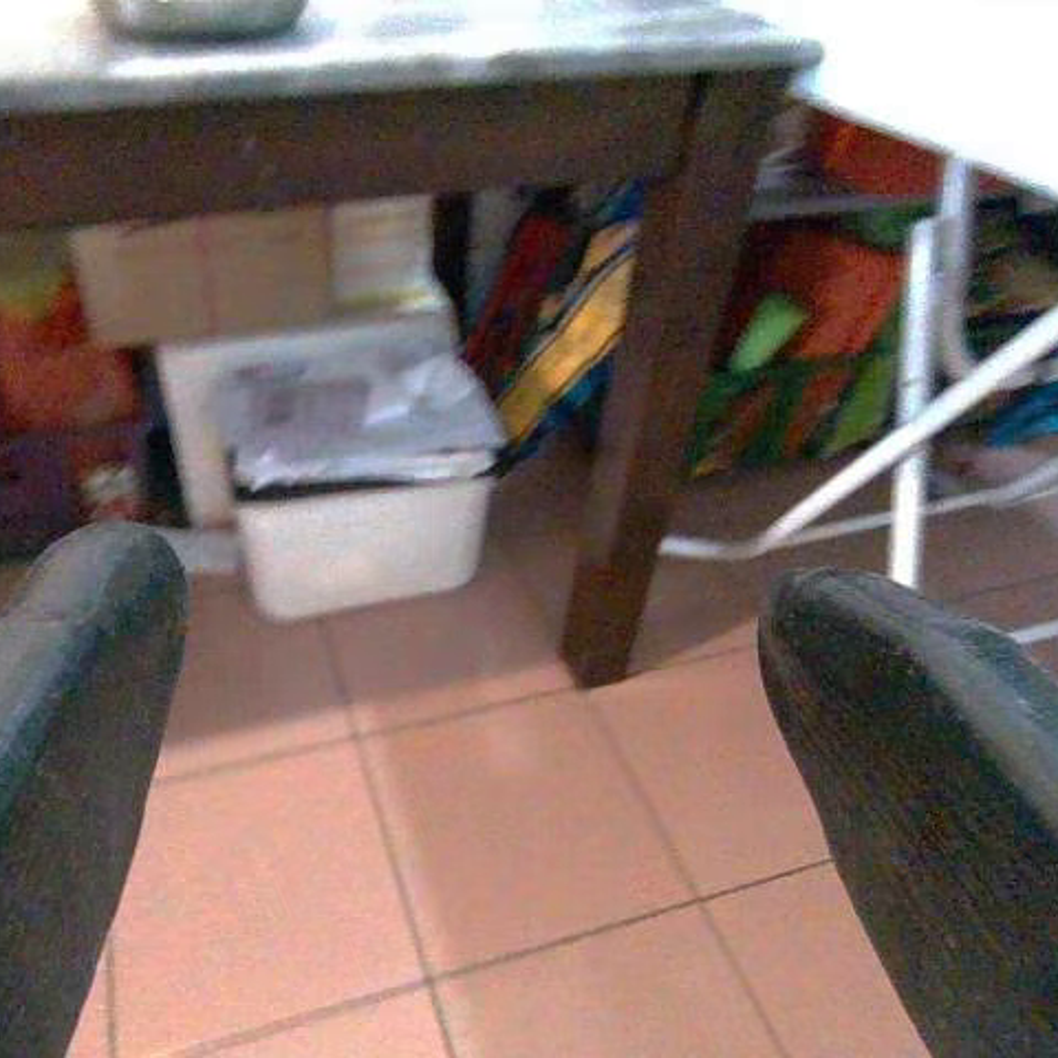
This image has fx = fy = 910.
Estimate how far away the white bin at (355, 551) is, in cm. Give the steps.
Actual size ≈ 27.7 cm
Opposite edges: (249, 563), (481, 537)
Apparent size = sqrt((481 - 249)^2 + (563 - 537)^2) = 233 px
Distance = focal length * actual size / apparent size = 910 * 27.7 / 233 = 108.2 cm
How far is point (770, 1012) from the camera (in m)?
0.788
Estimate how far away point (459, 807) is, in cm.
92.7
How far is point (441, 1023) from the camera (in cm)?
77.8
